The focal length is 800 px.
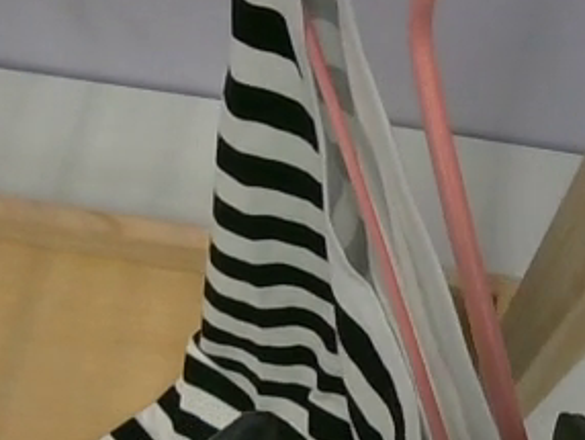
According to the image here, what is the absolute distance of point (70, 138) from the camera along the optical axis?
69.6cm

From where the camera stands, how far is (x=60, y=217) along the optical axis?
60.5cm

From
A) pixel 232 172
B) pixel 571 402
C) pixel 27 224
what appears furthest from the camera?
pixel 27 224

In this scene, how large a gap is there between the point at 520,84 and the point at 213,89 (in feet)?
0.830

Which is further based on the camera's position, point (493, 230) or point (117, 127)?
point (117, 127)

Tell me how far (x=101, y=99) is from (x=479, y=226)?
1.084 ft

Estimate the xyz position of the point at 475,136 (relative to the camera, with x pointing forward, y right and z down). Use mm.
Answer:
(675, 155, -71)

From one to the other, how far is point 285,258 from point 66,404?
0.264 m

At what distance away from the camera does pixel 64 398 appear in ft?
1.926

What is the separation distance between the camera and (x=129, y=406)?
1.905 ft

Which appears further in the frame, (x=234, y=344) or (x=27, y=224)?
(x=27, y=224)

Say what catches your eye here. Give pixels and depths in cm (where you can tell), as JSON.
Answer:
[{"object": "striped fabric", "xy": [311, 438], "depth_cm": 48.5}, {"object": "pink hanger wire", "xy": [461, 232]}]

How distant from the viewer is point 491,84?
2.001ft

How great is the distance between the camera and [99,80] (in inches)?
28.40

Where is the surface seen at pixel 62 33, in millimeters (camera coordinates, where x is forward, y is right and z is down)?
(675, -174, -141)

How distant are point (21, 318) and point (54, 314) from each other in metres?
0.023

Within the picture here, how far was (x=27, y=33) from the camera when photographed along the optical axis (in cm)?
68.6

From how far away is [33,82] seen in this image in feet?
2.373
